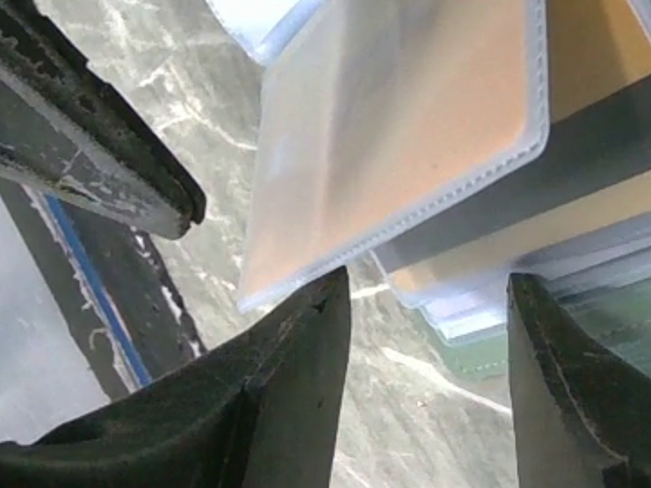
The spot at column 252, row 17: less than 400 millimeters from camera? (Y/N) Y
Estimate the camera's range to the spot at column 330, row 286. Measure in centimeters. around 13.3 centimeters
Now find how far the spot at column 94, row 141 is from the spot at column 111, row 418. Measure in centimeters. around 3.8 centimeters
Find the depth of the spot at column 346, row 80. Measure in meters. around 0.132 meters
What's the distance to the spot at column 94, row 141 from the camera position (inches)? around 4.1 inches
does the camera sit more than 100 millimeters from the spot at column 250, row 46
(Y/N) Y
